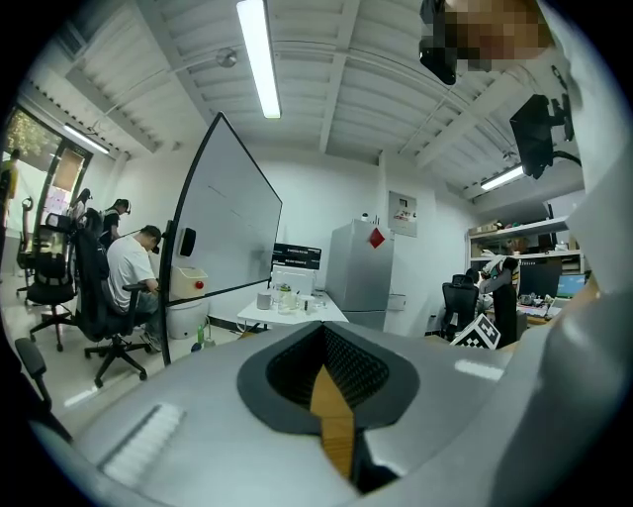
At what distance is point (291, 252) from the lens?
1.094 m

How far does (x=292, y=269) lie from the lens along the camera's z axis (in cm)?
104.7

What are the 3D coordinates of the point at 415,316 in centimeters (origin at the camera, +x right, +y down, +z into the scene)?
(135.0, 91.6, 172.3)

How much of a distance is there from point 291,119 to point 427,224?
2.398 metres

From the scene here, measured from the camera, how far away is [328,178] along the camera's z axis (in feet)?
6.517

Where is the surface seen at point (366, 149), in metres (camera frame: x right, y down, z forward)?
(0.768, -1.570, 2.007)

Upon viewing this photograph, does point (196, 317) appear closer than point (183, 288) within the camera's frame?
No

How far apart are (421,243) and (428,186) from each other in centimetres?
95.8

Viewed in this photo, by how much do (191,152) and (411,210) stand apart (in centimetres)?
381.1

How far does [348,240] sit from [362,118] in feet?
5.264

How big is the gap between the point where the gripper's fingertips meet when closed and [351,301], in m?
1.261

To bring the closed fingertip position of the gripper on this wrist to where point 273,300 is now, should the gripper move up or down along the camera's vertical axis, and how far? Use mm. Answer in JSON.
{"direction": "down", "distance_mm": 268}

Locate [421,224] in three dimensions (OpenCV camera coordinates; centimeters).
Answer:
(147.7, -35.7, 184.0)

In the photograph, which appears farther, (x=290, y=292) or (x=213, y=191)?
(x=290, y=292)

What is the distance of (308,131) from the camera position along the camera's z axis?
71.08 inches

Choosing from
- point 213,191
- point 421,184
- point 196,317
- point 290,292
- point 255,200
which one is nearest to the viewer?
point 213,191

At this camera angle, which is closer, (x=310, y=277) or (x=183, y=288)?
(x=183, y=288)

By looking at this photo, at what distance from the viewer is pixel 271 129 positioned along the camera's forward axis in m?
1.785

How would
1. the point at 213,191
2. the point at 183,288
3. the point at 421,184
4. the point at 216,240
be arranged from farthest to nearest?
the point at 421,184
the point at 216,240
the point at 213,191
the point at 183,288

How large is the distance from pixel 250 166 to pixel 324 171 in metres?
1.367

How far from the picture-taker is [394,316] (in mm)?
1691

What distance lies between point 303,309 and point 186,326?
1429 mm

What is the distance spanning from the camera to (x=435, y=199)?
2.130 m

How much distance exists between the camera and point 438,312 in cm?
194.0

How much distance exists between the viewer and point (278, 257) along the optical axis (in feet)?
3.511

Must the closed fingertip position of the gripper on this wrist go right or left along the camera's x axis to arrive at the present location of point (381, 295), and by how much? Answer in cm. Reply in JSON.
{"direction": "right", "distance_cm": 61.7}

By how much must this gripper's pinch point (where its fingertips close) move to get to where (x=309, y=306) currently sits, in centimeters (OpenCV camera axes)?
(-5.7, 28.9, 75.1)
